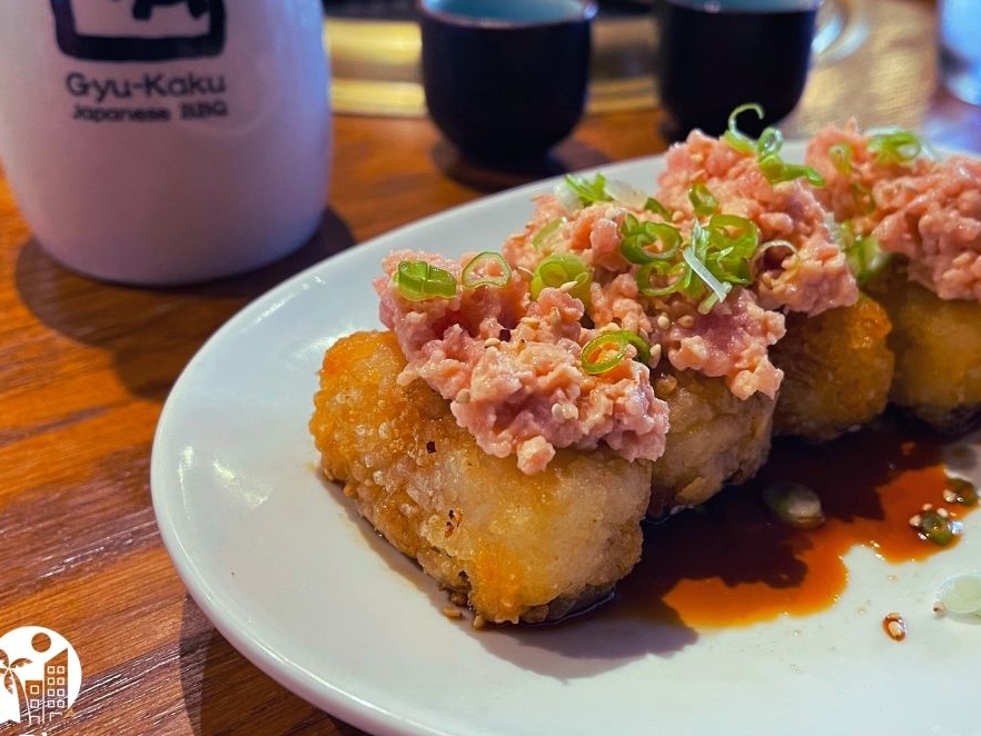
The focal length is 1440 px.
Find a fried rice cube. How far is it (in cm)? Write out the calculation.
Position in the image: (473, 493)
Edges: (316, 396), (615, 580)
Span in pixels = √((615 − 316)² + (580 − 396)²) = 351 px
Real span ≈ 5.0 cm
Depth = focal length × real span / span in pixels = 1440 × 5.0 / 351 = 20.5 cm
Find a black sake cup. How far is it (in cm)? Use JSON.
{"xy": [504, 67], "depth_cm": 33.9}
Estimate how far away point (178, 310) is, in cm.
28.8
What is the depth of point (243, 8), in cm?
26.7
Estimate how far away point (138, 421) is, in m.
0.254
